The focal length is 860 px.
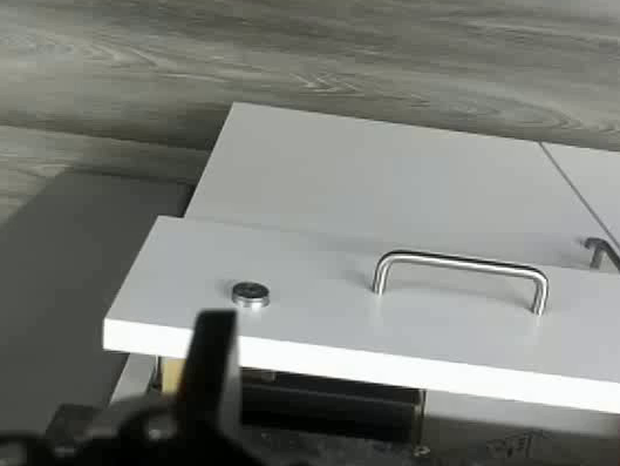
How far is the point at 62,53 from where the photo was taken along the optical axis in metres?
1.251

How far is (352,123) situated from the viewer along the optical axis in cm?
116.5

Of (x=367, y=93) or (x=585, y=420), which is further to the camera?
(x=367, y=93)

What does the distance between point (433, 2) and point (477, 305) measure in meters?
0.683

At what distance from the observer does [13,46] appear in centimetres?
125.2

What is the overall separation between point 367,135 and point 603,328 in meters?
0.551

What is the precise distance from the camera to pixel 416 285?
0.656m

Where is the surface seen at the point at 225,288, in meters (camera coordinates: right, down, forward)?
(-0.061, 0.040, 0.625)

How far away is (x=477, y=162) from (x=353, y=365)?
549 mm

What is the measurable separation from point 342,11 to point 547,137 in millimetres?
352

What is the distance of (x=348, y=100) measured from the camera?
1260 mm

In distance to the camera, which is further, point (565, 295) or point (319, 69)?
point (319, 69)

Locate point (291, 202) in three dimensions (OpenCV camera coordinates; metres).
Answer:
(-0.019, -0.031, 0.877)

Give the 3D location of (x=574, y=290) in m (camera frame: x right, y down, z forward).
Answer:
(0.209, 0.045, 0.678)

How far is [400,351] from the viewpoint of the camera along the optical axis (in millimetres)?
568

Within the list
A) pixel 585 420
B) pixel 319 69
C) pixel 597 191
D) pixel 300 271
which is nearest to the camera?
pixel 585 420

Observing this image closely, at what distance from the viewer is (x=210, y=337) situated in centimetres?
14.2

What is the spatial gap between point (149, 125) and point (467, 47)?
1.567 feet

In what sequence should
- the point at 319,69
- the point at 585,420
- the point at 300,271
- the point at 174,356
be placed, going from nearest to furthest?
1. the point at 174,356
2. the point at 585,420
3. the point at 300,271
4. the point at 319,69

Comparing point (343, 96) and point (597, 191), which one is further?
point (343, 96)

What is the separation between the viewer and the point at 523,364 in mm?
569

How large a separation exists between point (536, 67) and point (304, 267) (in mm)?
704

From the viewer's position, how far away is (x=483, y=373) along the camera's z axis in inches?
22.13
